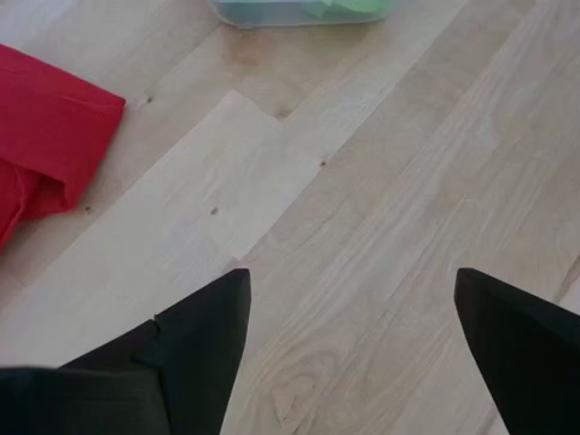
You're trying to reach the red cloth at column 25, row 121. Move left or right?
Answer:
left
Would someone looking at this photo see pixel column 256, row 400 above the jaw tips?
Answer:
no
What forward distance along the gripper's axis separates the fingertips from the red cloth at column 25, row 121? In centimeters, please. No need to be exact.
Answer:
14
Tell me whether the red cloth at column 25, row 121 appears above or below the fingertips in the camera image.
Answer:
above
